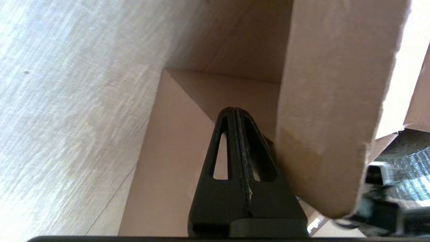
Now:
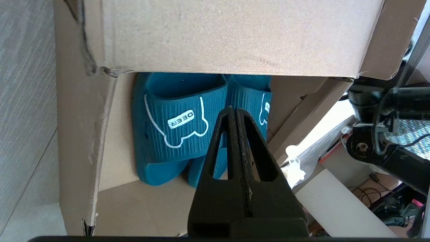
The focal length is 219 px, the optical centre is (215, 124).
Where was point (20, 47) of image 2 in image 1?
[82, 164]
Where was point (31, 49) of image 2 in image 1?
[90, 164]
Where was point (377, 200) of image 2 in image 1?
out of view
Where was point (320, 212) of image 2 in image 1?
out of view
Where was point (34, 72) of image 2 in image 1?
[88, 180]
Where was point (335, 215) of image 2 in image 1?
out of view
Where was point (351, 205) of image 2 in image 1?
out of view
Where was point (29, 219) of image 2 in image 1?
out of view
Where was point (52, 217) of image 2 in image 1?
out of view
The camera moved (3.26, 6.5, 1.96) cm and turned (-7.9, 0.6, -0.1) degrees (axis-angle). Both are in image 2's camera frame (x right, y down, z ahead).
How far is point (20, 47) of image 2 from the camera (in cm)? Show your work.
Match in image 1: (82, 164)
Lens distortion: small
Without the rotation = (82, 164) rotated by (7.9, -0.6, 0.1) degrees = (81, 133)
Disparity in y = 133 - 47 = 86 px
Pixels from centre = 133 - 124 = 9 px
Depth = (focal length * move down - pixels from centre * move ahead) / disparity = (219 * 6.5 - 9 * 1.96) / 86 = (1423.5 - 17.64) / 86 = 1405.86 / 86 = 16.3 cm
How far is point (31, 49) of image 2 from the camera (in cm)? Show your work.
Match in image 1: (90, 164)
Lens distortion: small
Without the rotation = (90, 164) rotated by (7.9, -0.6, 0.1) degrees = (89, 133)
Disparity in y = 133 - 49 = 84 px
Pixels from centre = 133 - 124 = 9 px
Depth = (focal length * move down - pixels from centre * move ahead) / disparity = (219 * 6.5 - 9 * 1.96) / 84 = (1423.5 - 17.64) / 84 = 1405.86 / 84 = 16.7 cm
